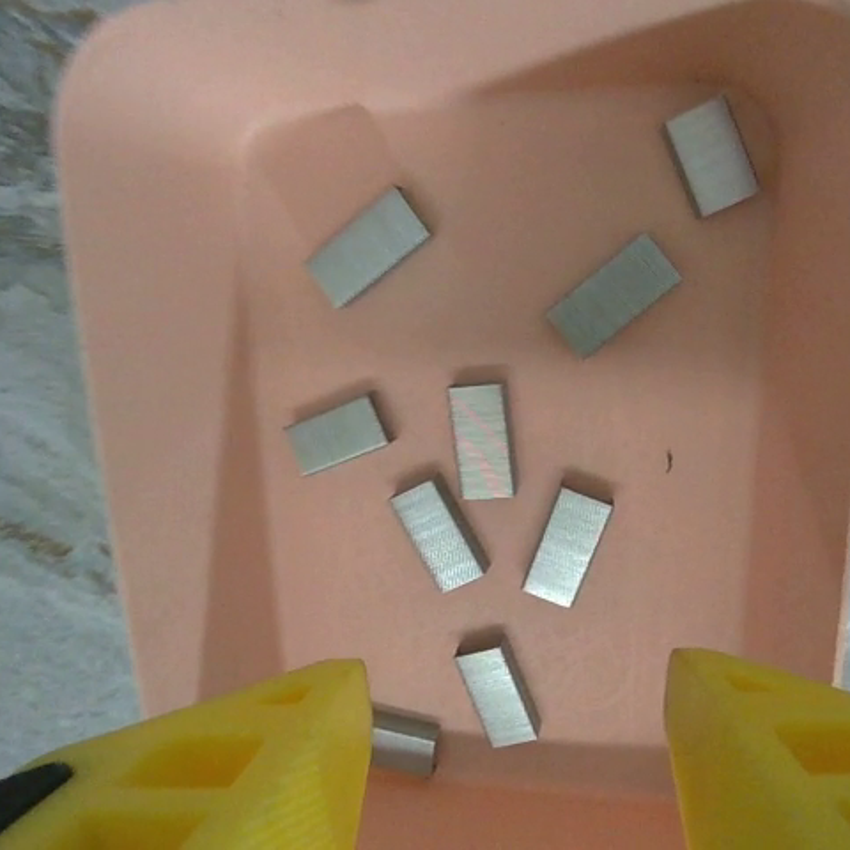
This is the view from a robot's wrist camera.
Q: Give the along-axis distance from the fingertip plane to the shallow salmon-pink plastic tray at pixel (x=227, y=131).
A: 3.7 inches
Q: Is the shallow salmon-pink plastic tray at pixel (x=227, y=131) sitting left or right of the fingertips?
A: Left
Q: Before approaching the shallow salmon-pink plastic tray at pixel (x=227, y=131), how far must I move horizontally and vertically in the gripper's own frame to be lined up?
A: Left by 2.5 inches, up by 2.6 inches
